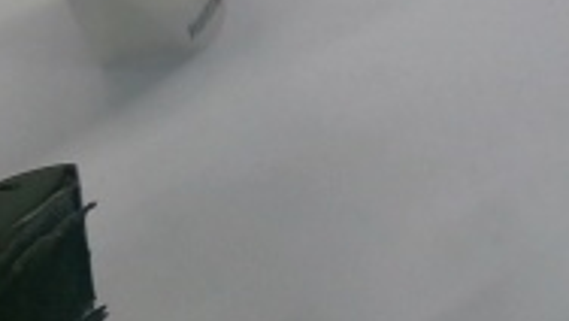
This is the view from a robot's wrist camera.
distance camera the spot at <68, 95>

Maybe 20.4 cm.

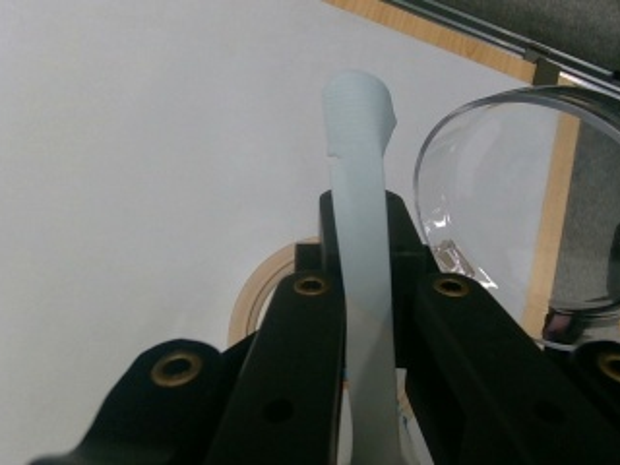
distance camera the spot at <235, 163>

Maybe 26.9 cm.

